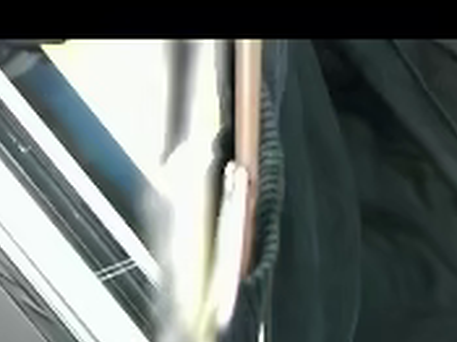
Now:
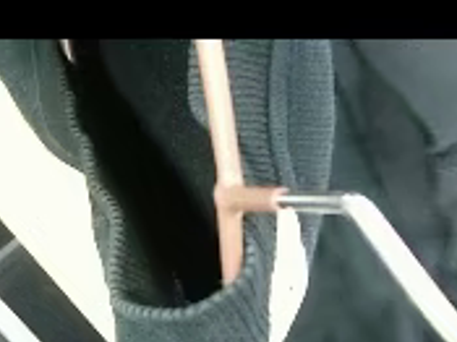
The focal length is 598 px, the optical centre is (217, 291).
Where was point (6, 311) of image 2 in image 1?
[118, 218]
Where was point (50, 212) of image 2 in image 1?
[156, 129]
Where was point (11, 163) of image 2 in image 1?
[126, 89]
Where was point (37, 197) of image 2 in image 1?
[146, 116]
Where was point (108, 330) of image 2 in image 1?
[201, 233]
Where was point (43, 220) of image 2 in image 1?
[149, 136]
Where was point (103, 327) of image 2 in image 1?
[196, 231]
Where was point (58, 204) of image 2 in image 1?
[162, 122]
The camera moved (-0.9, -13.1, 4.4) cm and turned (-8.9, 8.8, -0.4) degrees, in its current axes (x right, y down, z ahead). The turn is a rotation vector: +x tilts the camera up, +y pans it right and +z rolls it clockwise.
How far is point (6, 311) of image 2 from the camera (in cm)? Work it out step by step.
Same point in image 1: (118, 218)
Lens distortion: small
Corrected for the turn = (118, 218) rotated by (8.9, -8.8, 0.4) degrees = (16, 115)
Shift in y = 115 - 311 = -196 px
Pixels from centre = 115 - 291 = -176 px
Depth = (focal length * move down - pixels from centre * move ahead) / shift = (598 * (-13.1) - (-176) * 4.4) / (-196) = (-7833.8 - (-774.4)) / (-196) = -7059.4 / (-196) = 36.0 cm
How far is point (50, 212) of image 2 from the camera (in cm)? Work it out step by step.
Same point in image 1: (156, 129)
Lens distortion: small
Corrected for the turn = (156, 129) rotated by (8.9, -8.8, 0.4) degrees = (56, 17)
Shift in y = 17 - 212 = -195 px
Pixels from centre = 17 - 291 = -274 px
Depth = (focal length * move down - pixels from centre * move ahead) / shift = (598 * (-13.1) - (-274) * 4.4) / (-195) = (-7833.8 - (-1205.6)) / (-195) = -6628.2 / (-195) = 34.0 cm
